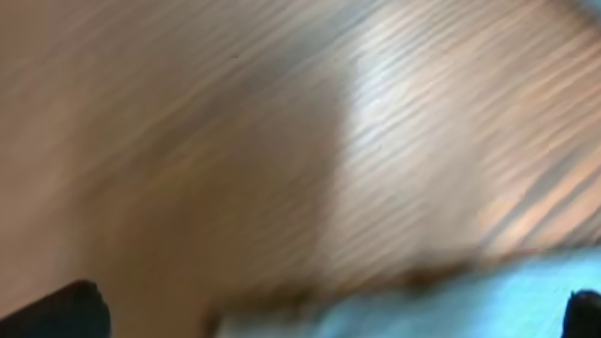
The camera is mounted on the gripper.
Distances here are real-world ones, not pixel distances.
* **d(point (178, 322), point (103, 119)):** 8.2 cm
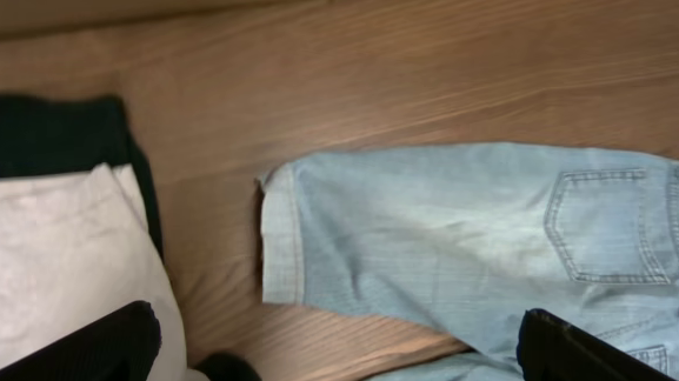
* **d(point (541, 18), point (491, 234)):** 27.6 cm
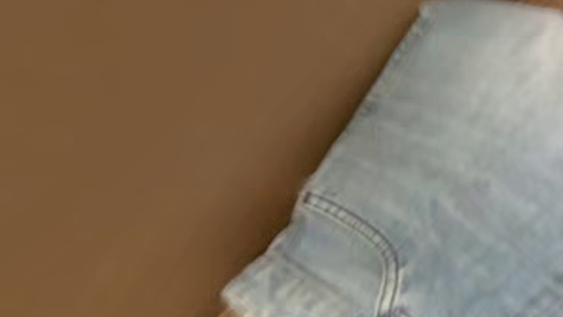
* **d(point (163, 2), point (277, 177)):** 16.7 cm
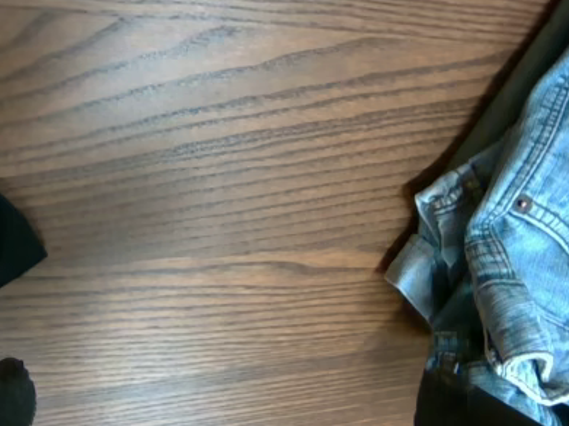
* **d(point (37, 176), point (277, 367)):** 17.9 cm
